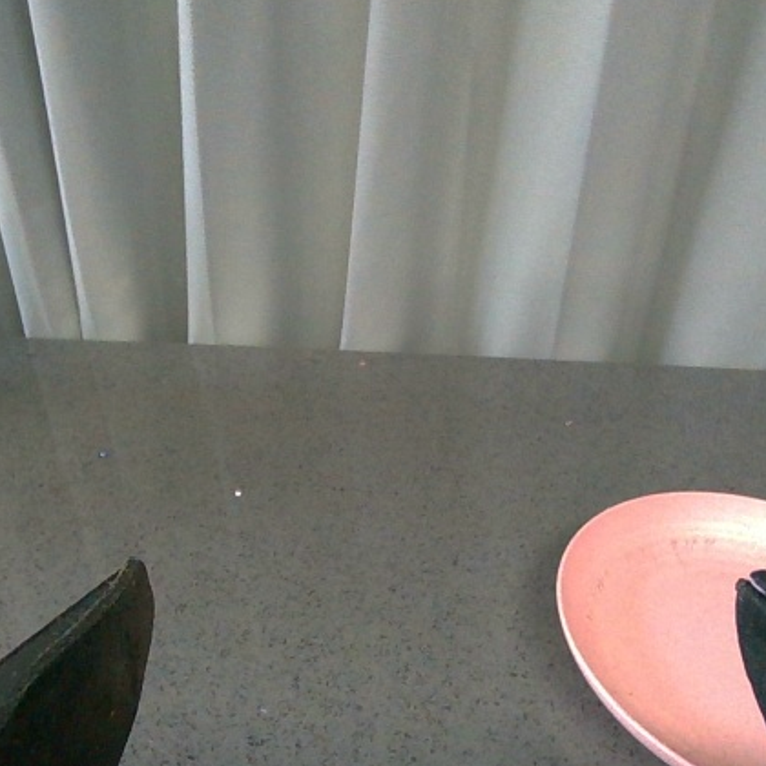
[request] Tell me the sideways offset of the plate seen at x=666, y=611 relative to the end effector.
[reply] right: 16.4 centimeters
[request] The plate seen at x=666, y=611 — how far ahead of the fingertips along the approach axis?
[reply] 23.9 centimeters
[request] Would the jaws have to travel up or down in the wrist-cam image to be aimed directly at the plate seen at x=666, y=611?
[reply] down
